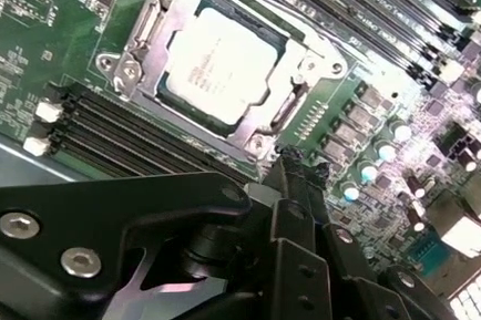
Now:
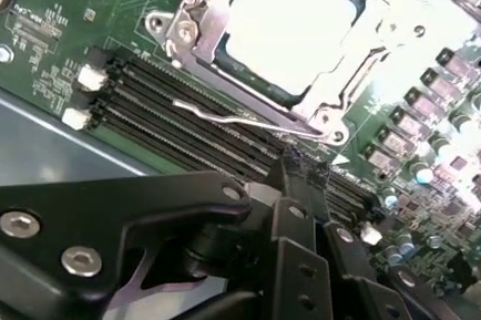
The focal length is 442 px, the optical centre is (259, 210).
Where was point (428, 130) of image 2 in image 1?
[353, 153]
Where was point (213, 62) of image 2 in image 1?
[156, 96]
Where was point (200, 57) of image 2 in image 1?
[144, 91]
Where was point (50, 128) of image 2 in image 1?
[14, 154]
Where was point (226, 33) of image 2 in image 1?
[166, 72]
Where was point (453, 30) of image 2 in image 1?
[366, 67]
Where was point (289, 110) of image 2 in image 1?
[226, 137]
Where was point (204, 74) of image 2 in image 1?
[150, 106]
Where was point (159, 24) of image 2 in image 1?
[108, 64]
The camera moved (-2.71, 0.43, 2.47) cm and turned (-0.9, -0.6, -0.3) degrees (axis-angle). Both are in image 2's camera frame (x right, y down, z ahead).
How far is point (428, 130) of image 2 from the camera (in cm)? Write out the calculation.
Match in image 1: (353, 153)
Lens distortion: small
Without the rotation = (353, 153) rotated by (0.9, 0.6, 0.3) degrees = (358, 146)
Disparity in x = 358 - 428 = -70 px
Pixels from centre = 358 - 259 = 99 px
Depth = (focal length × move right - pixels from centre × move ahead) / disparity = (442 × (-2.71) - 99 × 2.47) / (-70) = (-1197.82 - 244.53) / (-70) = -1442.35 / (-70) = 20.6 cm
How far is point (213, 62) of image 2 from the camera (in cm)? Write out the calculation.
Match in image 1: (156, 96)
Lens distortion: small
Without the rotation = (156, 96) rotated by (0.9, 0.6, 0.3) degrees = (161, 88)
Disparity in x = 161 - 213 = -52 px
Pixels from centre = 161 - 259 = -98 px
Depth = (focal length × move right - pixels from centre × move ahead) / disparity = (442 × (-2.71) - (-98) × 2.47) / (-52) = (-1197.82 - (-242.06)) / (-52) = -955.76 / (-52) = 18.4 cm
